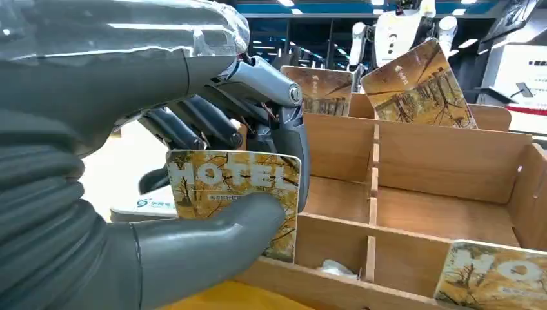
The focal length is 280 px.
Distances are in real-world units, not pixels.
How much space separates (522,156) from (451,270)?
0.150 meters

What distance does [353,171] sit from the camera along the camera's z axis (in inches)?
8.92

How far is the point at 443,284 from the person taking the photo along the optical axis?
0.098 metres

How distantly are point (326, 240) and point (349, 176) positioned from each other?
0.103 metres

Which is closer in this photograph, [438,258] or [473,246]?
[473,246]

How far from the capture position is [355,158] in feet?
0.731

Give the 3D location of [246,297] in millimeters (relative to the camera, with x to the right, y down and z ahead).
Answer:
(-14, 64, 124)

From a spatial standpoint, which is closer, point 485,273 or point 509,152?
point 485,273

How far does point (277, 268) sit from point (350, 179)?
0.129 m

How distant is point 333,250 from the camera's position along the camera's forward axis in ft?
0.444

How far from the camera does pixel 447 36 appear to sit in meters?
1.630

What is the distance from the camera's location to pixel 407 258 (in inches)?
4.95

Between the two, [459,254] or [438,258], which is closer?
[459,254]

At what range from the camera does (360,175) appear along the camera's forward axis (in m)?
0.226

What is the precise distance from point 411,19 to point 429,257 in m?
1.986

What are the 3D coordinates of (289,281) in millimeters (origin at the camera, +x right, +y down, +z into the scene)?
(5, 54, 119)

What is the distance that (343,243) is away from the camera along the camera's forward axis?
0.133m
